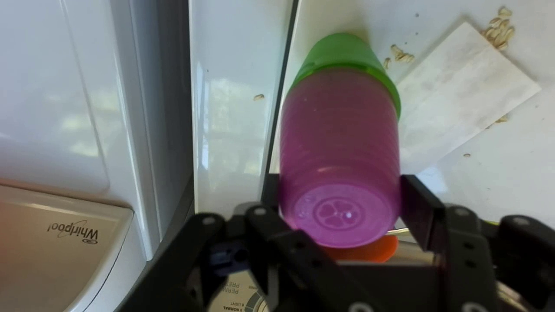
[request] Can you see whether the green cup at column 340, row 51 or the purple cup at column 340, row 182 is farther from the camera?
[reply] the green cup
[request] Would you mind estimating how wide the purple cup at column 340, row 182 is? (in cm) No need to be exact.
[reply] approx. 6 centimeters
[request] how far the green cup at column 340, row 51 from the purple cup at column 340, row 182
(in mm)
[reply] approx. 106 millimeters
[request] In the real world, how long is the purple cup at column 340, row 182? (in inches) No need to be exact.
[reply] approx. 4 inches
